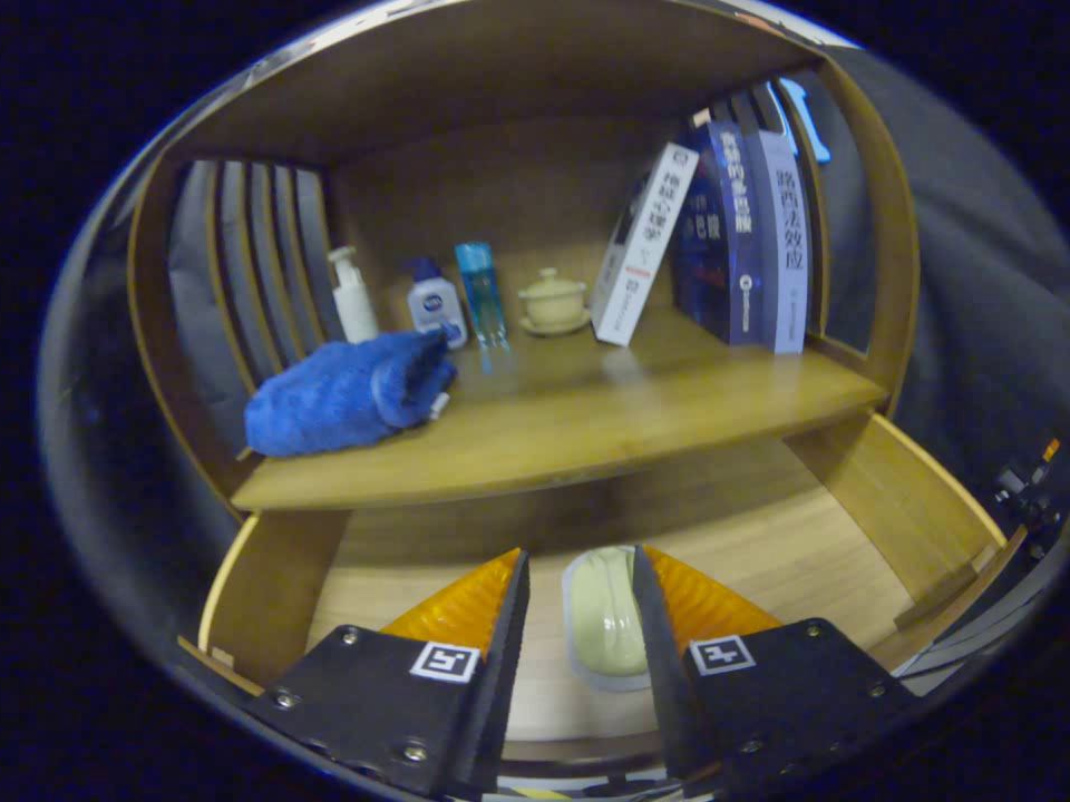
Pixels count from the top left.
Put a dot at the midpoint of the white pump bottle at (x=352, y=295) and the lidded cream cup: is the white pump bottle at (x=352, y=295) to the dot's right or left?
left
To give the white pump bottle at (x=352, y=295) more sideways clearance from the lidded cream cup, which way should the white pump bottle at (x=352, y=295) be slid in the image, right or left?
left
